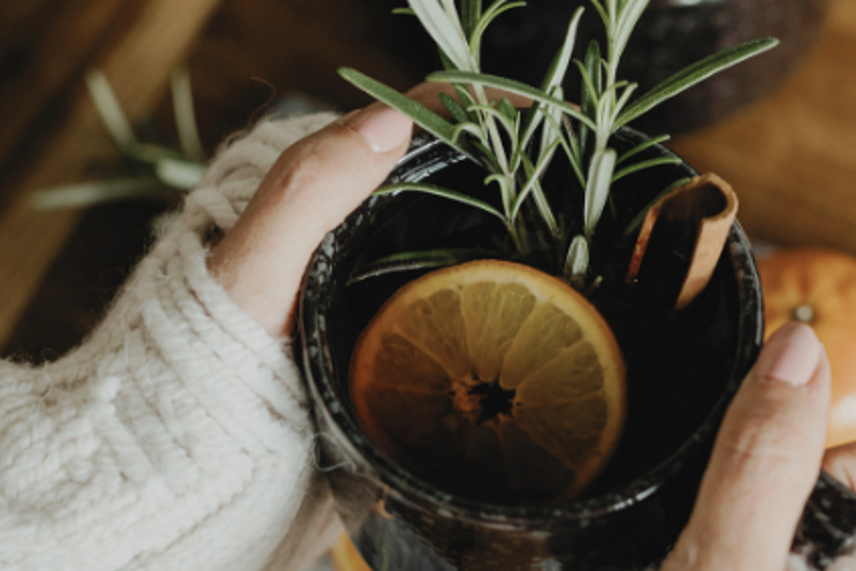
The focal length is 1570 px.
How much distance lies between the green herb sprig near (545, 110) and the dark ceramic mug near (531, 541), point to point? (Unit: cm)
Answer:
8.3
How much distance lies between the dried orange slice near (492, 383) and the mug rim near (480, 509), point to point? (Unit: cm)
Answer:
4.2
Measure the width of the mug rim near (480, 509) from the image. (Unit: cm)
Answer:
8.1
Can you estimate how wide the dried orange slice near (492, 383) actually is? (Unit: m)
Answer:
0.055
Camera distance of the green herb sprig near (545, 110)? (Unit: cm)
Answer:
30.4
